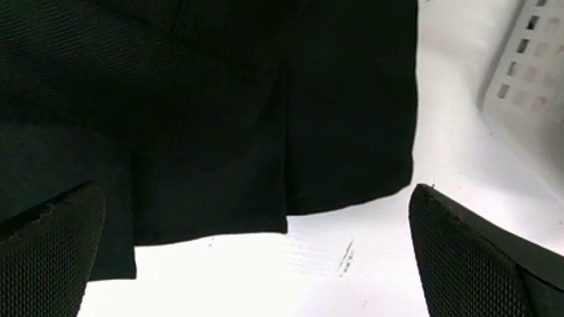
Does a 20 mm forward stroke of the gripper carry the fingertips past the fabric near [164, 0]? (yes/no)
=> no
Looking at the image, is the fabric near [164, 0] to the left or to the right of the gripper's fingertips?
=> left
